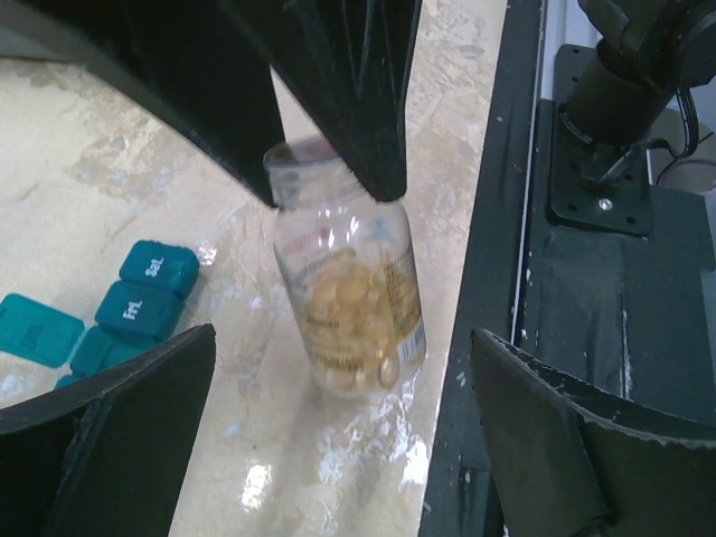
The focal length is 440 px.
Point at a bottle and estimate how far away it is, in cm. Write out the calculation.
Location: (341, 243)
Edge pixels: (282, 276), (413, 254)
Span in the image = sqrt((413 - 282)**2 + (276 - 254)**2) = 133 px
True span ~ 4.7 cm
Distance from the camera = focal length * true span / span in the image = 440 * 4.7 / 133 = 15.5 cm
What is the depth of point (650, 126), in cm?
30.7
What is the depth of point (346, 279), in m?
0.148
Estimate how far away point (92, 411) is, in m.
0.082
